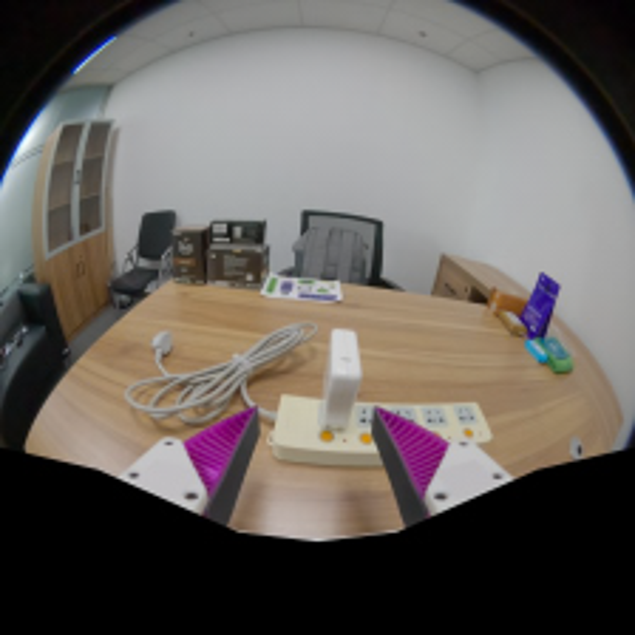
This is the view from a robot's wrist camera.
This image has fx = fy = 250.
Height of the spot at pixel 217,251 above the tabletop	9.1 centimeters
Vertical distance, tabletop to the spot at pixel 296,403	3.4 centimeters
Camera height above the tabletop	24.8 centimeters
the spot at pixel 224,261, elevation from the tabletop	6.7 centimeters
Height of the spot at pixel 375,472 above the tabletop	0.0 centimeters
